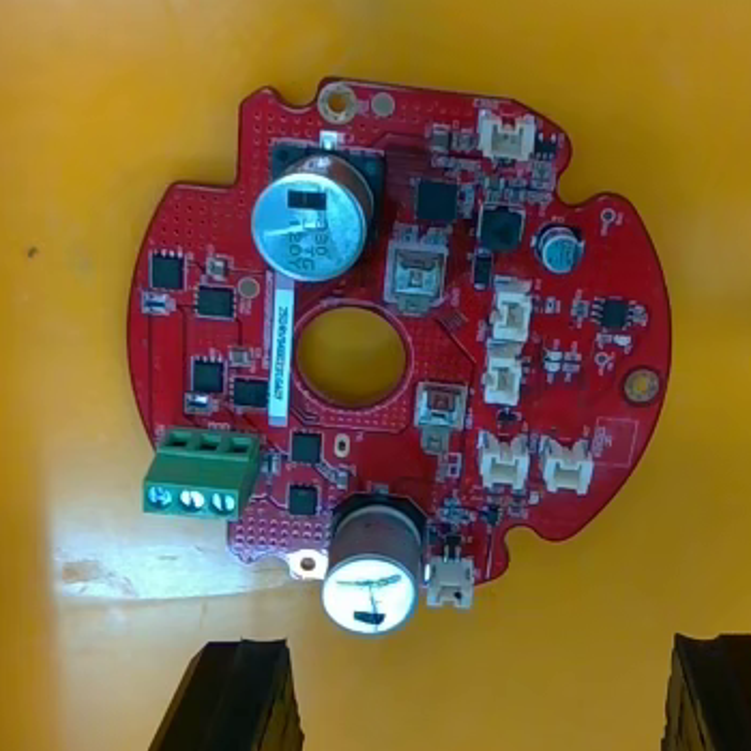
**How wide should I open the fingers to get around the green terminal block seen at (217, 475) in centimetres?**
1.7 cm

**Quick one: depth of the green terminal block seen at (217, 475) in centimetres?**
13.6 cm

